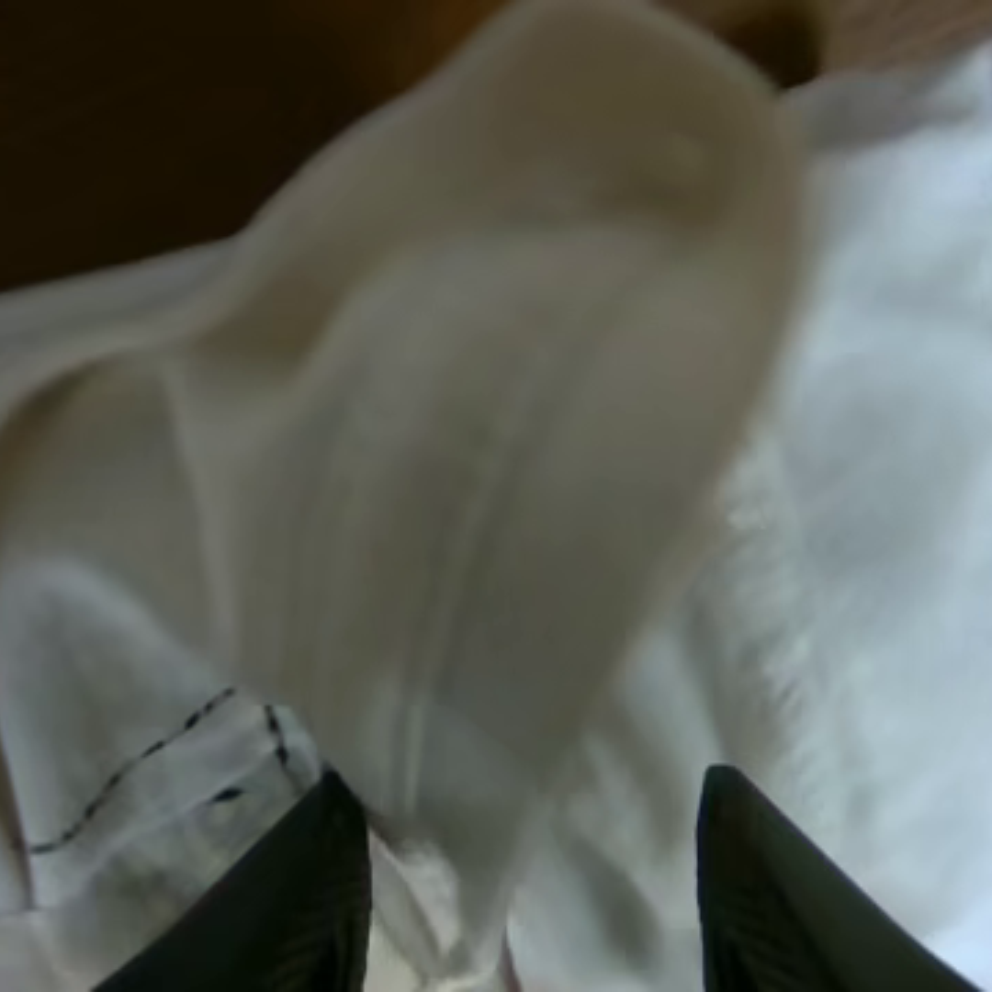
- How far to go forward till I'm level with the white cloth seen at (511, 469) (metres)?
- Still 0.036 m.
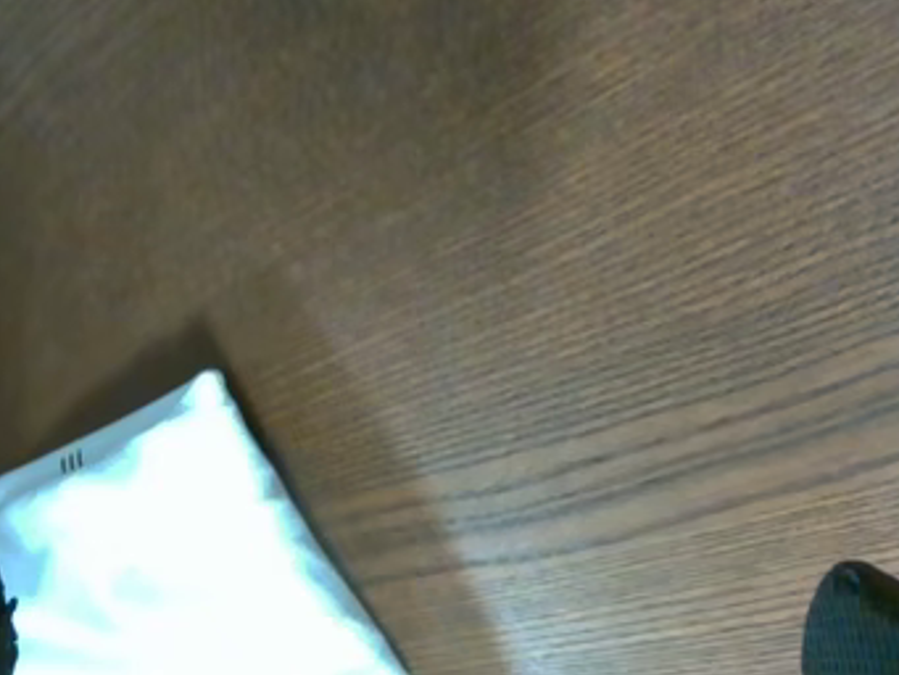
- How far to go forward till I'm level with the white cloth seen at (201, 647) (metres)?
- Still 0.134 m.
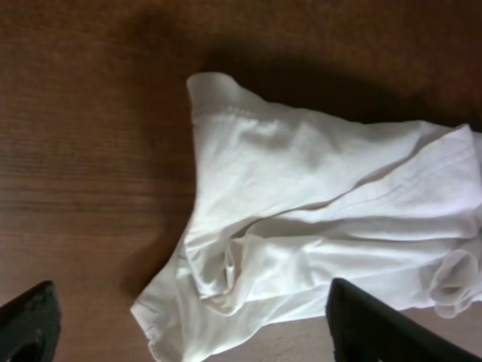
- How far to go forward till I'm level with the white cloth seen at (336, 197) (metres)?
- Still 0.082 m.
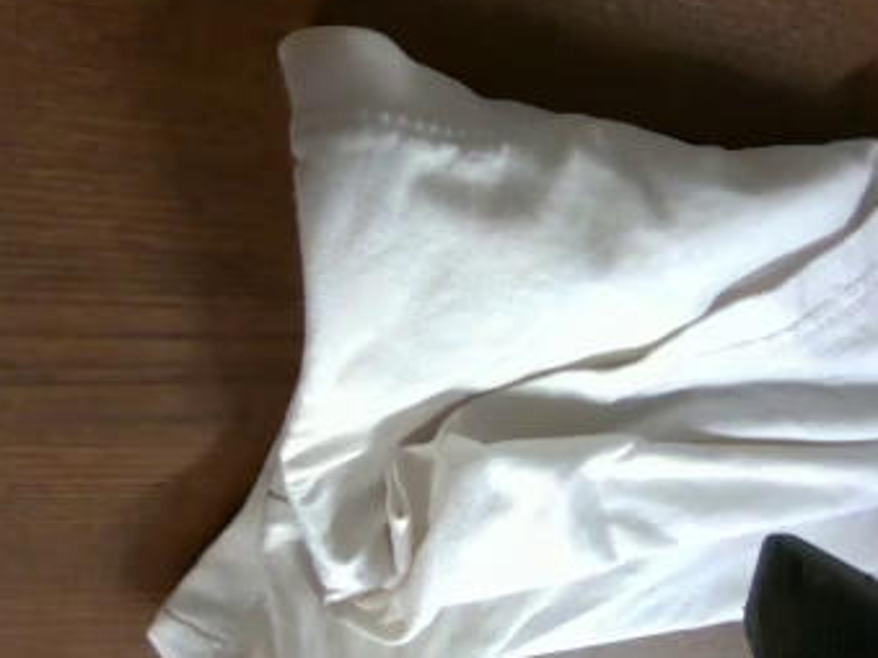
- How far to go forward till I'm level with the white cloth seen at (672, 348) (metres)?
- Still 0.089 m.
